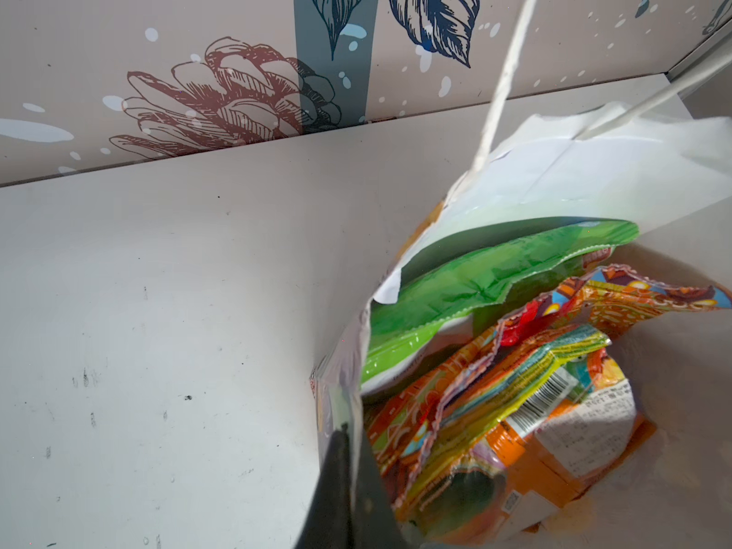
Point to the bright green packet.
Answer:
(479, 280)

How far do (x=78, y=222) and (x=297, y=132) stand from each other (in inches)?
10.61

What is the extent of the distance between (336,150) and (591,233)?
302 mm

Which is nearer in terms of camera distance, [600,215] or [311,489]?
[600,215]

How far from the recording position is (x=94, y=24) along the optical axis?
0.768ft

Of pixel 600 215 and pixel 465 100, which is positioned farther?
pixel 465 100

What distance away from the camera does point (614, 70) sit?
51.1 cm

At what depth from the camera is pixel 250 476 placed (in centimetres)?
28.5

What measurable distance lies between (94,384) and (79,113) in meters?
0.253

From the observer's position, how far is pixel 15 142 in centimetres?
29.2

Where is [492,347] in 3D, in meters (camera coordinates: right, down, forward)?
(0.063, 0.034, 0.161)

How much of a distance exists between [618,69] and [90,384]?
2.669 ft

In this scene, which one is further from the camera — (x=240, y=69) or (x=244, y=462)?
(x=240, y=69)

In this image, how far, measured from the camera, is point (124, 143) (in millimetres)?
335

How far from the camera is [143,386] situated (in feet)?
0.944

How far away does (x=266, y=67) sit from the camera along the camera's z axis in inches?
12.53

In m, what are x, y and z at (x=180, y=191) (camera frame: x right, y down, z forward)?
(-0.217, -0.091, 0.345)

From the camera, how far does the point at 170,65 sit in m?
0.282
